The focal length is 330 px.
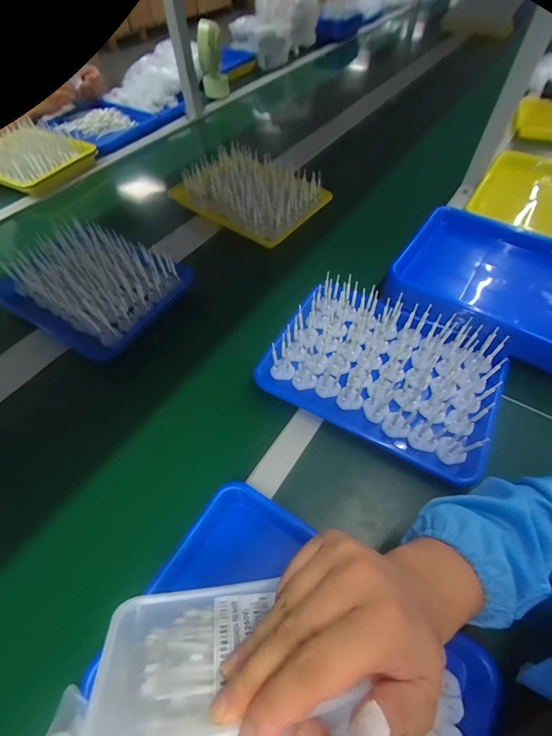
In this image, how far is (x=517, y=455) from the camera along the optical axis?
53.7cm

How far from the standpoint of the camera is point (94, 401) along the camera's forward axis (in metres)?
0.73

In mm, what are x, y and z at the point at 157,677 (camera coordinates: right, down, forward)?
(-73, 191, 207)

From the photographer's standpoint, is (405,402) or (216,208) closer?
(405,402)

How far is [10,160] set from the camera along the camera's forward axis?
34.10 inches

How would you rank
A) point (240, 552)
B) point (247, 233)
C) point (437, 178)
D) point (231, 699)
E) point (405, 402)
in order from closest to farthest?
point (231, 699), point (240, 552), point (405, 402), point (247, 233), point (437, 178)

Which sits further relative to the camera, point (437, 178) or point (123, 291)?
point (437, 178)

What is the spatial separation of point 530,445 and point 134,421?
764mm

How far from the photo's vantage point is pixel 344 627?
0.573 feet

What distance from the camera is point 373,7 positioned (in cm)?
164.5

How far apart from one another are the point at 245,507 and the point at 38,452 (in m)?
0.51

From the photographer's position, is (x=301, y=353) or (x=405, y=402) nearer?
(x=405, y=402)

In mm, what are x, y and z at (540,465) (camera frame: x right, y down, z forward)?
(411, 151, 519)

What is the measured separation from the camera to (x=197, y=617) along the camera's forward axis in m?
0.25

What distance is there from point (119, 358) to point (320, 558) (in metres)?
0.66

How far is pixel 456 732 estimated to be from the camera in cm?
29.5

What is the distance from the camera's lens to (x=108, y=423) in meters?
0.75

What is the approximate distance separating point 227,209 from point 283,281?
308mm

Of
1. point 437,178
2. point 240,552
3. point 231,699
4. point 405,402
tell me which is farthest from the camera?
point 437,178

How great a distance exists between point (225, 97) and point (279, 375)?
1176mm

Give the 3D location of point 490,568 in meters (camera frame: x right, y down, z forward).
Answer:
(0.164, 0.153, 0.255)

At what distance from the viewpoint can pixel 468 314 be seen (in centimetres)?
50.6

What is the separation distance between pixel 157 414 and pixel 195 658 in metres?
0.62
